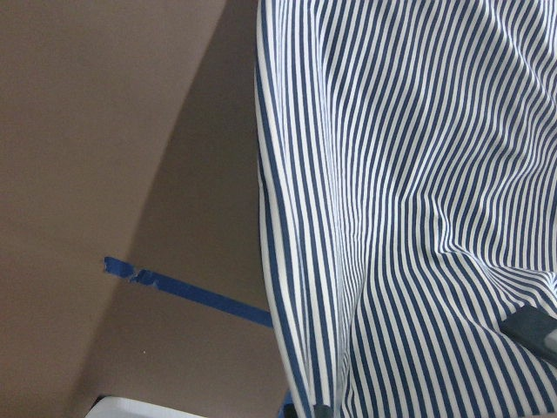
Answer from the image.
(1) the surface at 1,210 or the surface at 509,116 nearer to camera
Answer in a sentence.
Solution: The surface at 1,210 is the nearer one.
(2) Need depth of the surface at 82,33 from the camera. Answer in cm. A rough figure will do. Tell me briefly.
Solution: Approximately 24 cm.
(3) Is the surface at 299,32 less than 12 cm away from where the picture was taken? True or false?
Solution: False
